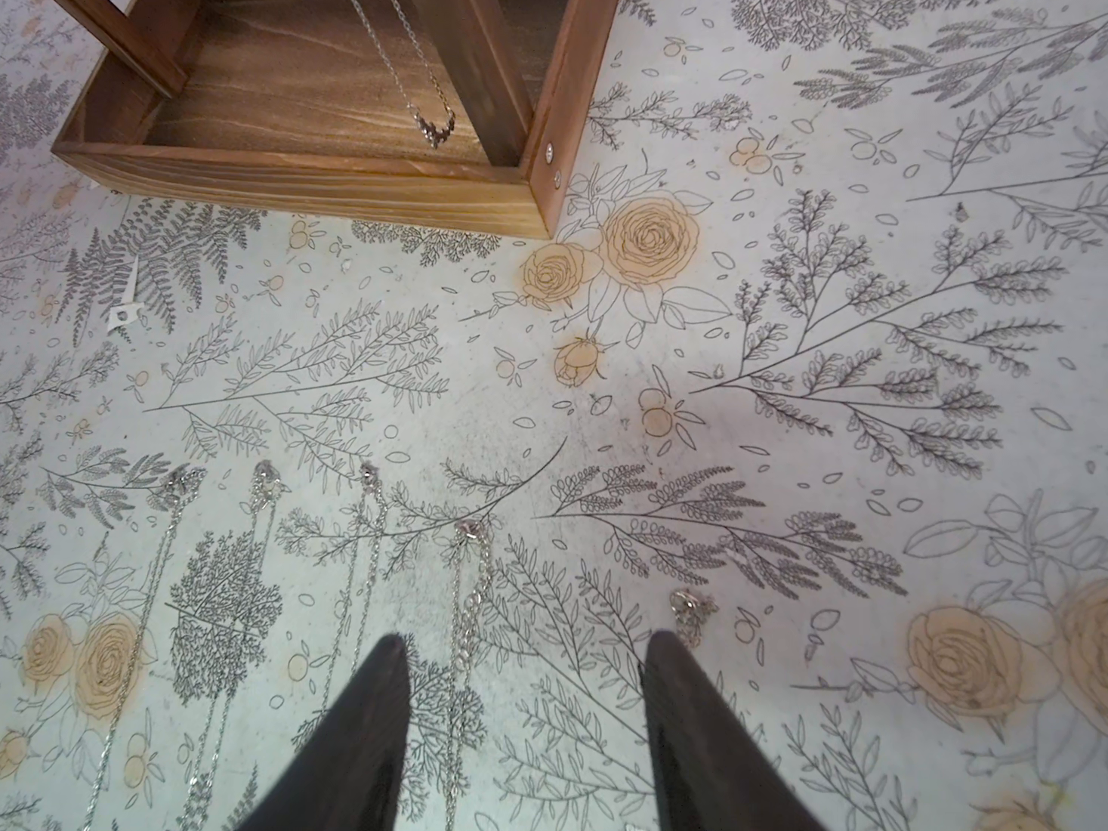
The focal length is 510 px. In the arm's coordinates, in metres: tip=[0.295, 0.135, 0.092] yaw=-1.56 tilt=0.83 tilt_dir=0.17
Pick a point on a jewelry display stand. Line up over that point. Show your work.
Jewelry display stand: at (242, 104)
Spot straight below the gripper: (567, 631)
Error right in the picture ≈ -0.185 m
Error up in the picture ≈ 0.256 m
Picture right, in the arm's axes = (cos(yaw), sin(yaw)) = (cos(-1.56), sin(-1.56)) = (0.011, -1.000)
Picture up, in the arm's axes = (-sin(yaw), cos(yaw)) = (1.000, 0.011)
Move = error right × picture right + error up × picture up = -0.185 × (0.011, -1.000) + 0.256 × (1.000, 0.011) = (0.254, 0.188) m
Goal = tip + move = (0.295, 0.135) + (0.254, 0.188) = (0.549, 0.323) m
Distance to move = √(0.254² + 0.188²) = 0.316 m
Lined up before the move (within 0.02 m)? 0.316 ≥ 0.02, so no
